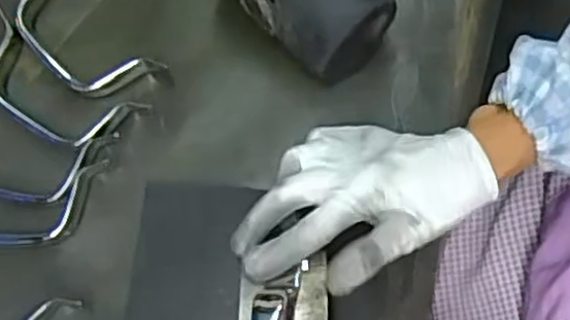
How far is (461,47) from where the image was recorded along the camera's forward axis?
1.609ft

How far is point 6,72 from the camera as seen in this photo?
1.669 feet

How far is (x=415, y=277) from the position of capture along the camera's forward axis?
44.8 centimetres

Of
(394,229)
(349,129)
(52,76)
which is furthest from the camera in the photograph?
(52,76)

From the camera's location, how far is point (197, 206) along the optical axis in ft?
1.547

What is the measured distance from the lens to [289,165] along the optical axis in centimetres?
43.9

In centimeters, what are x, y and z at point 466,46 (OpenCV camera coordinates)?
(12.6, -7.8, 49.1)

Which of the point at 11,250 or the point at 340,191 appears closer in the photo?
the point at 340,191

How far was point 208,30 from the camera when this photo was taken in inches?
19.70

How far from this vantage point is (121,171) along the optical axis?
0.485 metres

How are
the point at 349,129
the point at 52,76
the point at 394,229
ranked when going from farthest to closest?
1. the point at 52,76
2. the point at 349,129
3. the point at 394,229

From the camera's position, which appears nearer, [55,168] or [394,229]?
[394,229]

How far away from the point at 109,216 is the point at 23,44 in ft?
0.437

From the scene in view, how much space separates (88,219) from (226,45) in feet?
0.490

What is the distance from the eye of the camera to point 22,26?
499 mm

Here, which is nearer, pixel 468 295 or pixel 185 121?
pixel 185 121

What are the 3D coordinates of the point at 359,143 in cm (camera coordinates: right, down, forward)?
(4.6, -1.0, 43.5)

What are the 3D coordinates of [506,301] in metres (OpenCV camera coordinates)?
(0.171, 0.110, 0.529)

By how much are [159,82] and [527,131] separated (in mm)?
242

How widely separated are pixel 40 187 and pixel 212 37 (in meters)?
0.155

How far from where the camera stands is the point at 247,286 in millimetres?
401

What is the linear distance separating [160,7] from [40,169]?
138 mm

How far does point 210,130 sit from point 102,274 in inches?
4.65
